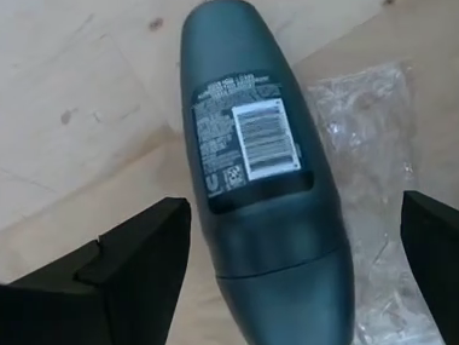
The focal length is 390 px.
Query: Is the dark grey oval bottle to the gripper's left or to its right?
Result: left
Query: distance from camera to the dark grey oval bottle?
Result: 10.9 cm
